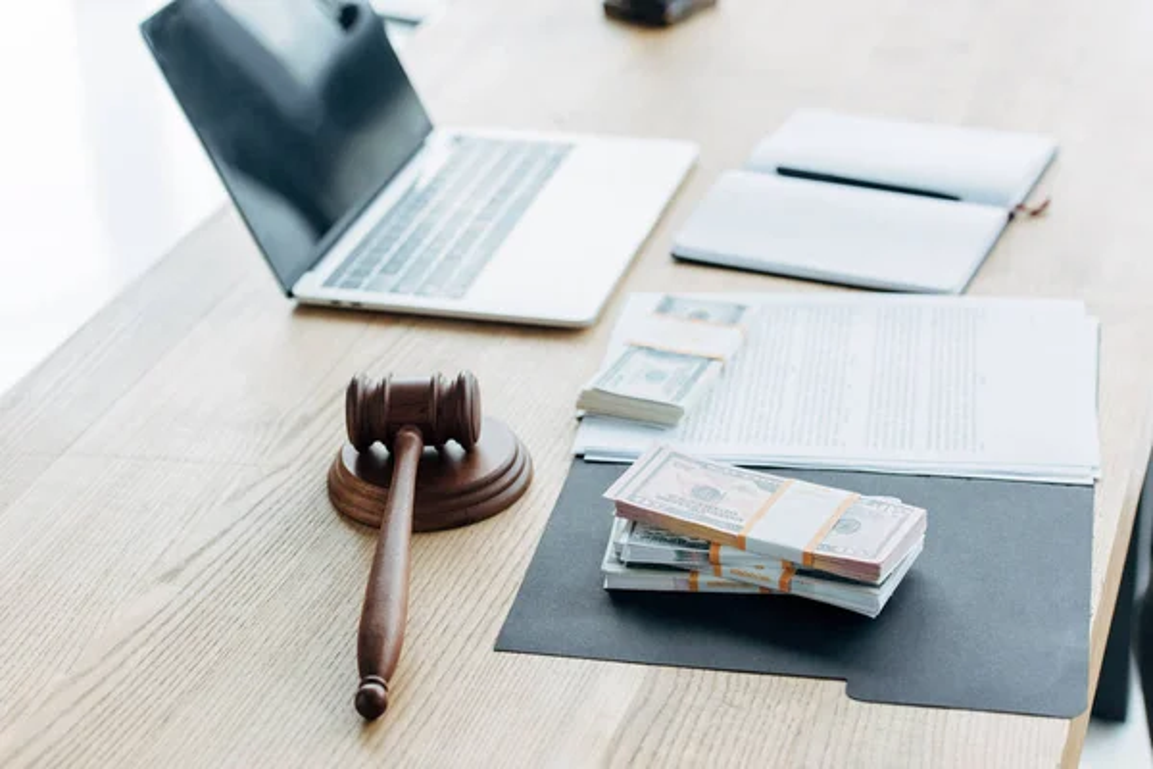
### What's the distance to the dark object on desk at (x=911, y=650) from the camera position?
Approximately 1.20 metres

### Please compute the straight-line distance between the laptop keyboard at (x=452, y=220) and the dark object on desk at (x=911, y=650).
Approximately 0.53 metres

### How far off is the laptop keyboard at (x=452, y=220) from whoever took this picture?
Approximately 1.61 metres

### From the camera's point of view, is the open white notebook at (x=869, y=202) or the bundle of cash at (x=758, y=533) farther away?
The open white notebook

### Quick one: depth of the round wooden sound block at (x=437, y=481)?
Approximately 1.31 metres

### How far does point (x=79, y=571) lie from the point of view of this shot?
Approximately 1.29 metres

### How far away does point (x=173, y=395) sit from the point where this was shot?
Approximately 1.45 metres

